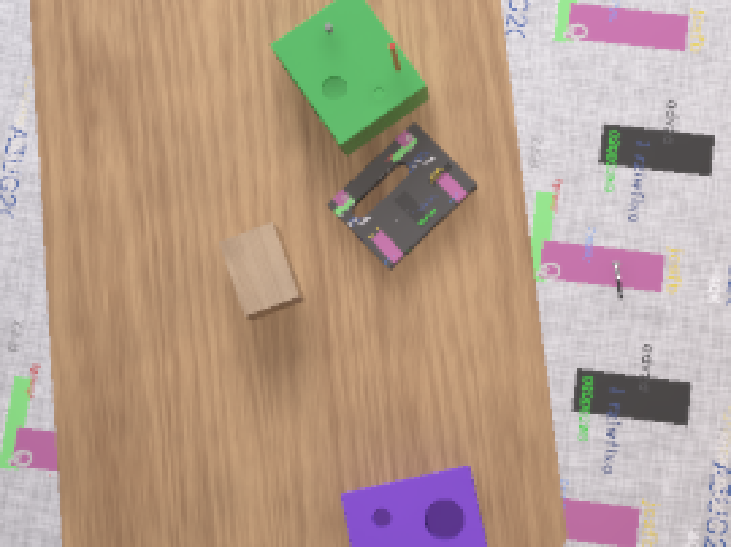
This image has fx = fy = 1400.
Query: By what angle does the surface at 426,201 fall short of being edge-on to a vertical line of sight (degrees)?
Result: 89
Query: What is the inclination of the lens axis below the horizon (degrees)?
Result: 81
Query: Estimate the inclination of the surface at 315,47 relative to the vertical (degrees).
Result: 89
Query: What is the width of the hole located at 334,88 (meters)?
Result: 0.02
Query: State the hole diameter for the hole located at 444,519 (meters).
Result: 0.03
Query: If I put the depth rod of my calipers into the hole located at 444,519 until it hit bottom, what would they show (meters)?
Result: 0.03
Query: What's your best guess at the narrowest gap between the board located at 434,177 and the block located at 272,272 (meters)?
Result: 0.05
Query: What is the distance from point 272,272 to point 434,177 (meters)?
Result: 0.16
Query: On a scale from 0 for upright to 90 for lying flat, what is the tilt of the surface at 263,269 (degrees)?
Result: 90
